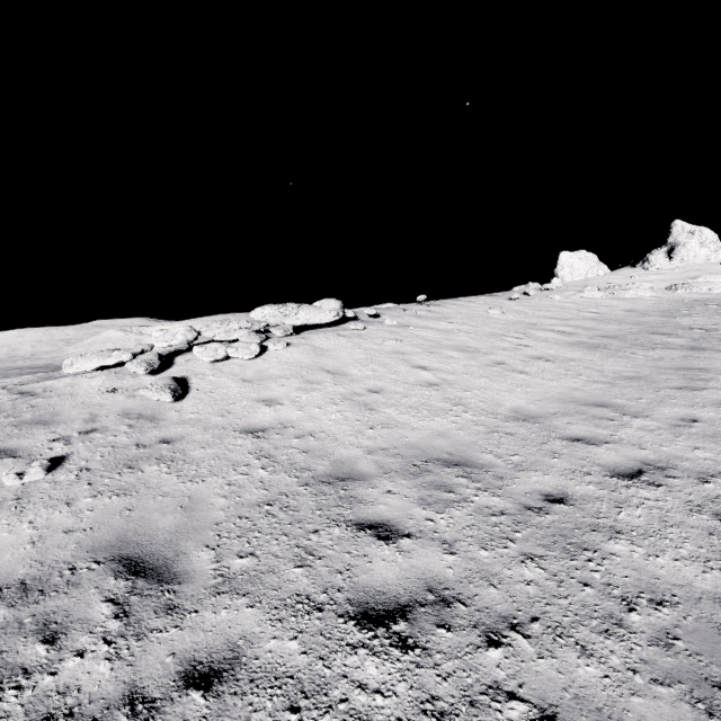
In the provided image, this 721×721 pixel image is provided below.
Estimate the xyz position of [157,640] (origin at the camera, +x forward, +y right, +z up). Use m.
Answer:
(2.78, -1.57, -2.16)

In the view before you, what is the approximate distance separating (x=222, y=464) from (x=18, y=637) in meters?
2.71

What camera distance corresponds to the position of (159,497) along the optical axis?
457 cm

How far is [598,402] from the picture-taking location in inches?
300

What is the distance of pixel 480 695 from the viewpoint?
7.99 ft

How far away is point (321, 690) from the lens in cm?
246

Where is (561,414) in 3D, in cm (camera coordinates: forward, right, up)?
(722, 403, -107)

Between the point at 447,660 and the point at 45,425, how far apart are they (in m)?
7.45

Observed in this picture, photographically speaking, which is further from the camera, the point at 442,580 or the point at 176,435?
the point at 176,435

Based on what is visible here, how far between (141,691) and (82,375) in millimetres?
8528

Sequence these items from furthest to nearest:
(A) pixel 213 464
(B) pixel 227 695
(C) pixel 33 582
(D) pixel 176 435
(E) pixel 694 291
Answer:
(E) pixel 694 291 → (D) pixel 176 435 → (A) pixel 213 464 → (C) pixel 33 582 → (B) pixel 227 695

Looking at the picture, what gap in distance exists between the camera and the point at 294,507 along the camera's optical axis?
4418mm

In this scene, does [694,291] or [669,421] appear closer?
[669,421]

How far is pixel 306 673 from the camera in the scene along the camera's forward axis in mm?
2561

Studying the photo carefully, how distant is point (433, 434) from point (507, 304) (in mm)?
13147

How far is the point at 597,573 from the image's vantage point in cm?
345

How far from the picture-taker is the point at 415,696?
7.96 ft

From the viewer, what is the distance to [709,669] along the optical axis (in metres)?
2.59

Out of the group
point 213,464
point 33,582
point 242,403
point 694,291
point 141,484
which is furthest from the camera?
point 694,291

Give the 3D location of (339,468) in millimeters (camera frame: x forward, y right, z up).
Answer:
(5363, -310, -1601)

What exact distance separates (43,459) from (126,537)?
2493 mm

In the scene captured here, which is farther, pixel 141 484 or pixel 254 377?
pixel 254 377

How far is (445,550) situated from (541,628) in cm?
103
